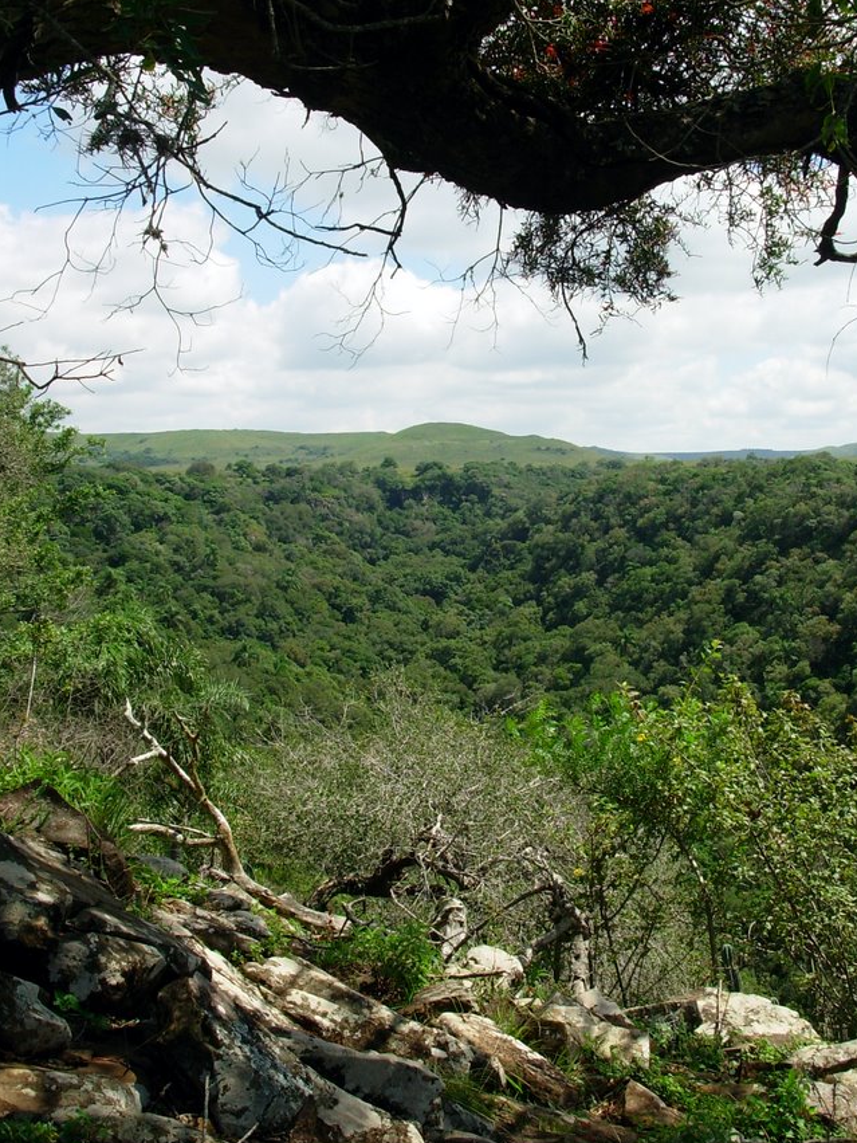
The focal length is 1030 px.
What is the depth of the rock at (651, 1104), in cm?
317.8
